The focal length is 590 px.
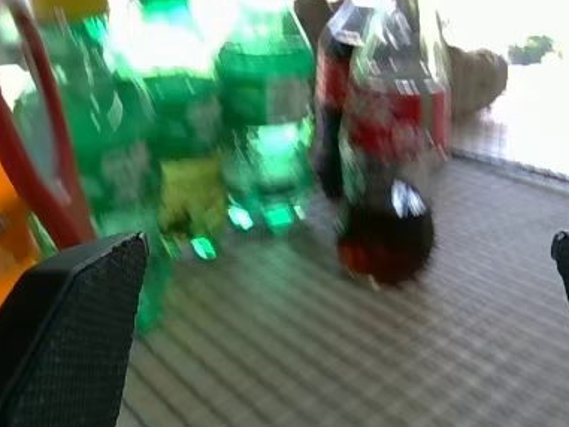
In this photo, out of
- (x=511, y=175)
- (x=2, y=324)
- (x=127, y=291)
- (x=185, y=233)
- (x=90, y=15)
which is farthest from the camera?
(x=511, y=175)

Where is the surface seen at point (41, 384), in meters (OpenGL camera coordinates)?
(-0.026, -0.018, -0.064)

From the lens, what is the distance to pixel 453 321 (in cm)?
29.2

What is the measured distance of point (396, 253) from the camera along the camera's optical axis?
1.025 feet

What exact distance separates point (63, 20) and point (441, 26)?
17.6cm

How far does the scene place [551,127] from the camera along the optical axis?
23.07 inches

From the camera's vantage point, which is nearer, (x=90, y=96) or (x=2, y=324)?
(x=2, y=324)

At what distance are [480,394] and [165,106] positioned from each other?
0.196 meters

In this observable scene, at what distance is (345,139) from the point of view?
0.322 metres

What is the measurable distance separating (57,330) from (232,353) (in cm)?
21.1

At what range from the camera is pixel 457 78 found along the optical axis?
1.781 ft

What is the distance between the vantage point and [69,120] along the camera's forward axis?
24.1cm

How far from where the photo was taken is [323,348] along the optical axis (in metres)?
0.275

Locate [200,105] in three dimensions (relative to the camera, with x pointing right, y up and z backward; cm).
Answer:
(-4.3, 5.6, -30.7)

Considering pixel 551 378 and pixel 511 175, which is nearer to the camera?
pixel 551 378

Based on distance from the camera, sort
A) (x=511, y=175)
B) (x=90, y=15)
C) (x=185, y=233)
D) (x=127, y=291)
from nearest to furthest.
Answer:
(x=127, y=291)
(x=90, y=15)
(x=185, y=233)
(x=511, y=175)

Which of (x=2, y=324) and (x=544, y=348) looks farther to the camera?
(x=544, y=348)

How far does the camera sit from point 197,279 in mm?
330

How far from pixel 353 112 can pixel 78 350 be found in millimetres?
253

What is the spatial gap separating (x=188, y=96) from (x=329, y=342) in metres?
0.140

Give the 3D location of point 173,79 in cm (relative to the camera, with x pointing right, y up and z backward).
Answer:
(-5.5, 6.7, -29.7)

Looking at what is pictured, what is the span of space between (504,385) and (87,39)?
22.5cm

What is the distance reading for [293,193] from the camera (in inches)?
14.39
